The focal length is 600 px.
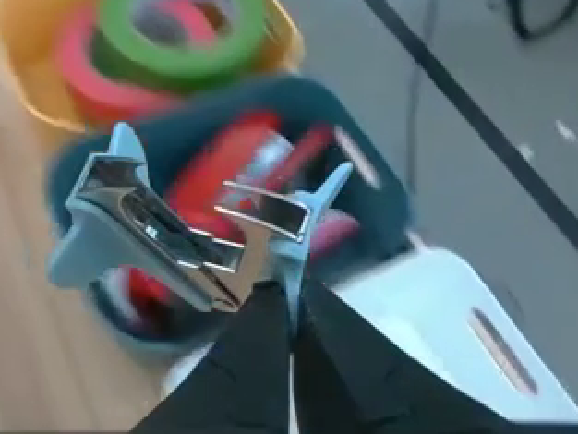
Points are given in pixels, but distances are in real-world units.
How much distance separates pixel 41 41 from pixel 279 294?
1.352 ft

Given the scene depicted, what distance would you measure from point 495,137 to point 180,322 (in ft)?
5.199

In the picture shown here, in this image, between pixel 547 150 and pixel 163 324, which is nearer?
pixel 163 324

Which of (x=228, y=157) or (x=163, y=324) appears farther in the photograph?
(x=228, y=157)

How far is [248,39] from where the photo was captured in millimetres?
417

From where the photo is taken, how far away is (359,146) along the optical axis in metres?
0.411

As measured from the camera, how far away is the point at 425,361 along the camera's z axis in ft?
1.329

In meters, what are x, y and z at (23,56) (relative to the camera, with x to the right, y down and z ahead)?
(-0.200, -0.121, 0.431)

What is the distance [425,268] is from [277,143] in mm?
126

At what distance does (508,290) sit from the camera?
4.855ft

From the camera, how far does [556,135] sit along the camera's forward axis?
1788 mm

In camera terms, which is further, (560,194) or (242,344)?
(560,194)

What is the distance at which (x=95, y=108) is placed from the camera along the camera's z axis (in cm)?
40.7

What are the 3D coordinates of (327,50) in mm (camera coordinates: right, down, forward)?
(111, -493, 1787)

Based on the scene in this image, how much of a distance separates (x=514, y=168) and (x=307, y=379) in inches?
67.79

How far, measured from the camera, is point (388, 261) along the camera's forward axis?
0.374 metres

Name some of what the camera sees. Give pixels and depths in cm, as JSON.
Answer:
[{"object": "red stapler", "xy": [246, 167], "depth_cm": 38.2}, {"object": "staple remover", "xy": [178, 229], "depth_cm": 12.9}]

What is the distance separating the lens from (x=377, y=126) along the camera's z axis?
1.670m
